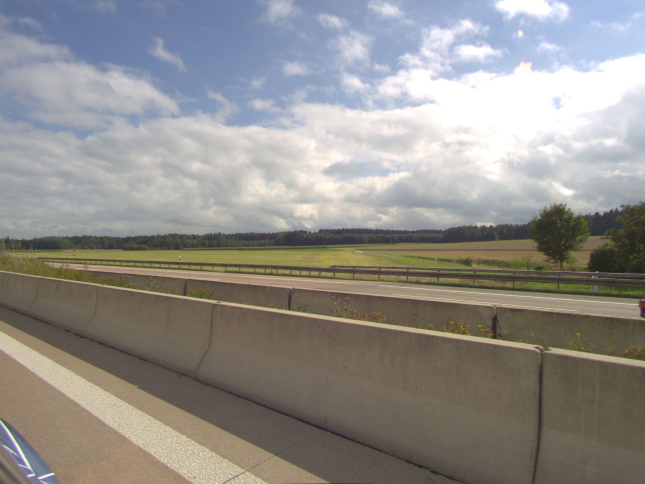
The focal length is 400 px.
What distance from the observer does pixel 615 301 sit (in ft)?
45.7

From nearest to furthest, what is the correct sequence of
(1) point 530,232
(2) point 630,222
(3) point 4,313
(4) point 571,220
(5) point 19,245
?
(3) point 4,313
(5) point 19,245
(2) point 630,222
(4) point 571,220
(1) point 530,232

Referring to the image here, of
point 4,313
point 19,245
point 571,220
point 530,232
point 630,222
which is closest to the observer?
point 4,313

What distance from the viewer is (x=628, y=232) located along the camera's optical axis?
114 ft

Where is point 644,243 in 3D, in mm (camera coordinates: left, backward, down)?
(-25709, -31389, 145)

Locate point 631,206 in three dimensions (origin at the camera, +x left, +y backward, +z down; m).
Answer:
(-26.59, -33.85, -2.98)

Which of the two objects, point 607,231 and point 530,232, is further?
point 530,232

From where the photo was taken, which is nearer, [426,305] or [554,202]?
[426,305]

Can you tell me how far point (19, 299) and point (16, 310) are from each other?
339 millimetres

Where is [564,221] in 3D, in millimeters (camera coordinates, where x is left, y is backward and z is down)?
(-24686, -40365, -2069)

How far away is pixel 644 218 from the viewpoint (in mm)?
31152

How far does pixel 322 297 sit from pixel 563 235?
35.2 m

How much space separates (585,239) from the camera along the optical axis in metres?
40.3

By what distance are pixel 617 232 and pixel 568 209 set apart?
8.39m

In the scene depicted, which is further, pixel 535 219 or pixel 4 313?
pixel 535 219

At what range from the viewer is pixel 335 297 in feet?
45.4

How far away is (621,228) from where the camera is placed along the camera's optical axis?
35443mm

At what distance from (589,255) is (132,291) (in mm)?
55238

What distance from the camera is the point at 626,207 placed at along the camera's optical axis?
33.7 meters

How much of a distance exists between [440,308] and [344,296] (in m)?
3.98

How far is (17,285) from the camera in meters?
10.5

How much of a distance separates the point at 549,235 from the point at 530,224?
2179mm

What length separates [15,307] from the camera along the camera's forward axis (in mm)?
9813
